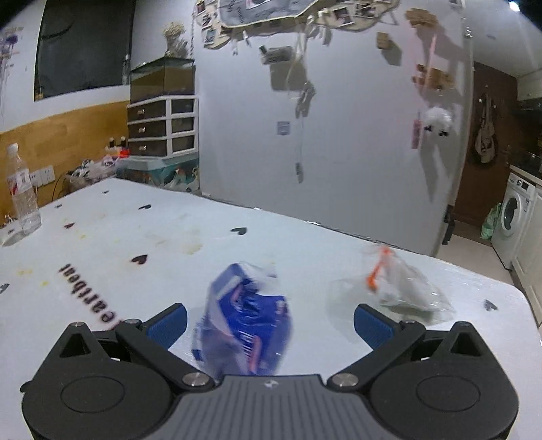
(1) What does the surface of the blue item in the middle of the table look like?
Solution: It looks crumpled and creased, with patches of blue and white.
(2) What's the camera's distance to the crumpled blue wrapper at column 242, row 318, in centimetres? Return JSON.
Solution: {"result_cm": 22.5}
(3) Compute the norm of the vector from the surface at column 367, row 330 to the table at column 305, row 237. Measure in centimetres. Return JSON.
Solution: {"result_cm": 29.9}
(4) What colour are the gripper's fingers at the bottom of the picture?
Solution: The main parts of the gripper's fingers are black.
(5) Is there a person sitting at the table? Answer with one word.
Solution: No
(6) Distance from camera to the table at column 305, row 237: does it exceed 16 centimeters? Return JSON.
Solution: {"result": true}
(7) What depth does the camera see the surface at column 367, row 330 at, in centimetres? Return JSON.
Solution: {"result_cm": 11.6}
